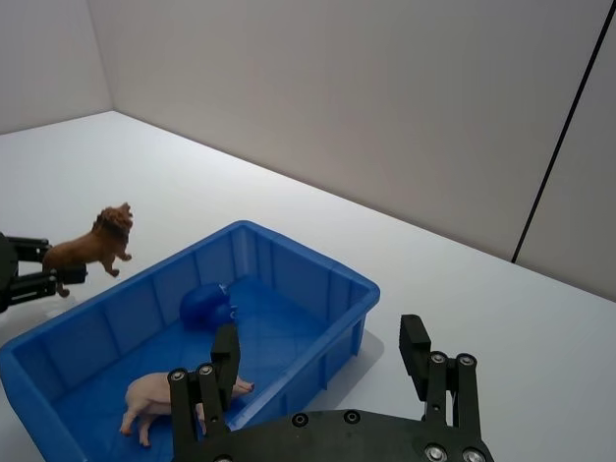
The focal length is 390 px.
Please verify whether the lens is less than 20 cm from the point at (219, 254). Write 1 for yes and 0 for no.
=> 0
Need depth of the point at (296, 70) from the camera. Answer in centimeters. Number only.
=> 58.1
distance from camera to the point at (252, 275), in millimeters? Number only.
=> 440
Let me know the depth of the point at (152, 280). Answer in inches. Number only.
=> 13.6
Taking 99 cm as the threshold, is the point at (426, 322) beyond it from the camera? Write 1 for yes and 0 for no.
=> 0
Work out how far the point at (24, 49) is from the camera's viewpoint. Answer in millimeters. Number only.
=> 789
